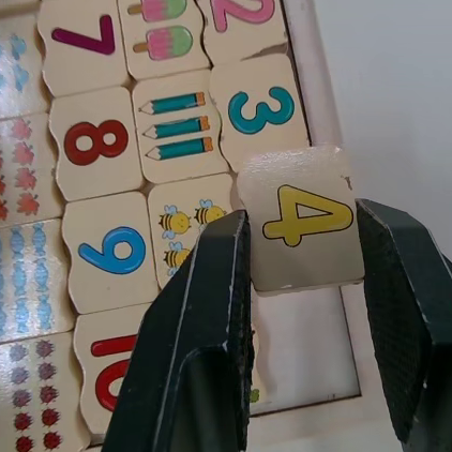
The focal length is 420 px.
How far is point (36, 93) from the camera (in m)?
0.139
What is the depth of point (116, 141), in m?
0.135
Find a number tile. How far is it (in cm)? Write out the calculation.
Location: (295, 192)
Edge pixels: (290, 151), (310, 287)
Span in the image = √((310 - 290)² + (287 - 151)²) = 137 px
True span ≈ 3.3 cm
Distance from the camera = focal length · true span / span in the image = 420 · 3.3 / 137 = 10.1 cm
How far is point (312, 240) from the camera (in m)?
0.093
